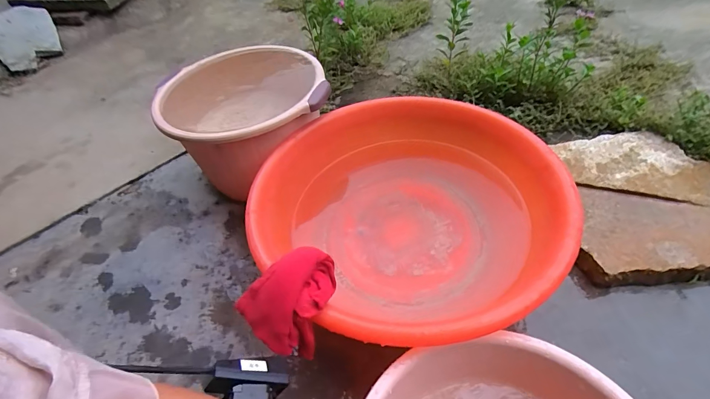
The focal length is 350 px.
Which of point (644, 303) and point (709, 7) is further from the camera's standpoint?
point (709, 7)

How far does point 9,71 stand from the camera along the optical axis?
1.606 m

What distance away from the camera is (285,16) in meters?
1.682

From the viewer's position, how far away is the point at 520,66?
3.221ft

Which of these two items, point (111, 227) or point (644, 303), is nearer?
point (644, 303)

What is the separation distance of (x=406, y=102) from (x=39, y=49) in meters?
1.940

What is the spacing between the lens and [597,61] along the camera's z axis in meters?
1.115

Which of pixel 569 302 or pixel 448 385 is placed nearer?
pixel 448 385

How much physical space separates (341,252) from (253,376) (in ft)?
1.190

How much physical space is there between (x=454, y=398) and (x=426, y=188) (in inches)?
15.75

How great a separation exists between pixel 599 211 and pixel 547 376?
15.17 inches

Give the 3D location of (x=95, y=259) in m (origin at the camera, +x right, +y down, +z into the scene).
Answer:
(-0.577, 0.134, 0.775)

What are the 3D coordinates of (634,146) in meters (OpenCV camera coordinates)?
(0.641, -0.121, 0.797)

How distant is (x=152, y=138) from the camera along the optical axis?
1.215 metres

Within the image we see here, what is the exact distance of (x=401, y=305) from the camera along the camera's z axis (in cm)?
59.4

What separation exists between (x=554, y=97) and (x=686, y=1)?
1.110m

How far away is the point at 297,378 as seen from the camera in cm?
56.3

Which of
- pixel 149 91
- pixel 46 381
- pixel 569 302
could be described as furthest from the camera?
pixel 149 91

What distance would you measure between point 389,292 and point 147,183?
0.727 metres

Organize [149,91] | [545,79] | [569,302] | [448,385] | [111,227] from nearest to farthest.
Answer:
[448,385] < [569,302] < [111,227] < [545,79] < [149,91]

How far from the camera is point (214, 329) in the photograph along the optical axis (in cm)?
63.0

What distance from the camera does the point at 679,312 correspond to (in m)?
0.591

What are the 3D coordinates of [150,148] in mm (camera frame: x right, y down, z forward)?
(-684, -171, 1163)
